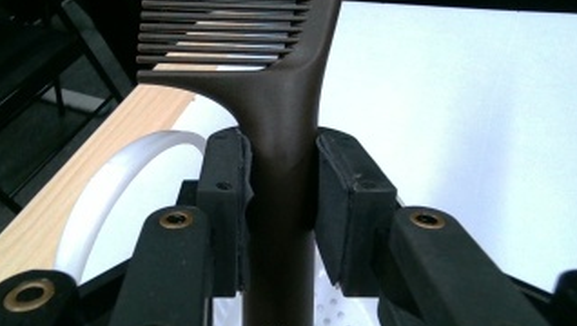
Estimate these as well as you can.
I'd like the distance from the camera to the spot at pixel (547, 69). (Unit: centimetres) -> approx. 33 centimetres
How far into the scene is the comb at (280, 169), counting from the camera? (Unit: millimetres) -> approx. 99 millimetres
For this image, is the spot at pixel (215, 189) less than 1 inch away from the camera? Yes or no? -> no
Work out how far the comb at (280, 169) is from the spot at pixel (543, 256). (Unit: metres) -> approx. 0.20 metres
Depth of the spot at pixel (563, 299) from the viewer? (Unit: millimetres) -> approx. 66 millimetres
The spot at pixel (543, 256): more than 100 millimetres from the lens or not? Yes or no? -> yes
